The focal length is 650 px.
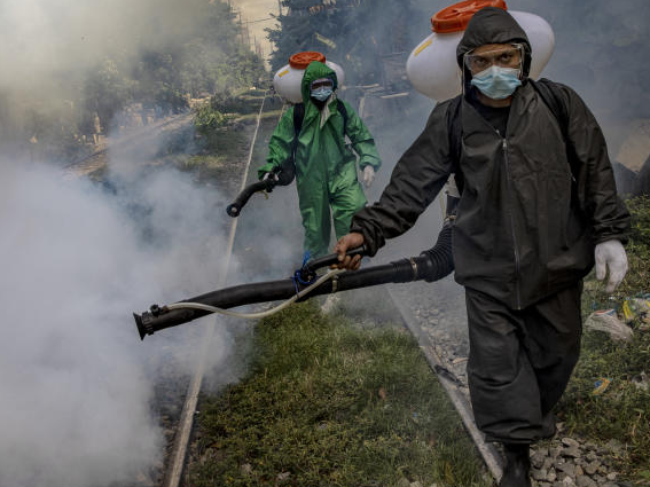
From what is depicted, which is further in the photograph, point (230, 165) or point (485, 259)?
point (230, 165)

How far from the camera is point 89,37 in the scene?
43.5ft

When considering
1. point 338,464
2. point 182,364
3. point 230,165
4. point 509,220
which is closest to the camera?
point 509,220

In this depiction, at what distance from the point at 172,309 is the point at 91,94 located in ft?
53.8

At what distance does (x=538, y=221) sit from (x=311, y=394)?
6.76ft

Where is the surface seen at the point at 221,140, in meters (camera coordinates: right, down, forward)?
(-3.52, -3.53, 21.82)

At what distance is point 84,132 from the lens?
2048 cm

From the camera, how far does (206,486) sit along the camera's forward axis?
355 centimetres

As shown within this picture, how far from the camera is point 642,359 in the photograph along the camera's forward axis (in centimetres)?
409

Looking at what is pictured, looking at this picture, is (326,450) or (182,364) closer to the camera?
(326,450)

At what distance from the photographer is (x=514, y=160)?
278cm

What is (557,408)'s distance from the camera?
3.85 meters

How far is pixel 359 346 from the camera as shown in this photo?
4.89 meters

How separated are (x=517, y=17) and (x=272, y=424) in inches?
120

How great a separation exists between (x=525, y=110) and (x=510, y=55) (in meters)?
0.25

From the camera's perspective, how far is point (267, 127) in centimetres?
2398

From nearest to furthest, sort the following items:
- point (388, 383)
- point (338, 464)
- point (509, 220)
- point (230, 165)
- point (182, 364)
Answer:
point (509, 220)
point (338, 464)
point (388, 383)
point (182, 364)
point (230, 165)

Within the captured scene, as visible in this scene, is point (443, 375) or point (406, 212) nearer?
point (406, 212)

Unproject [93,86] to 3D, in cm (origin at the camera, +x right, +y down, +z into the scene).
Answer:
(-623, -423, 1704)

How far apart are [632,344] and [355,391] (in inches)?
70.2

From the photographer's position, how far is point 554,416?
134 inches

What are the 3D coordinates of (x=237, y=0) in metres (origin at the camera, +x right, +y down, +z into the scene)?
(-6.32, -17.62, 45.69)

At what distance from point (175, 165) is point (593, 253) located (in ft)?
47.1
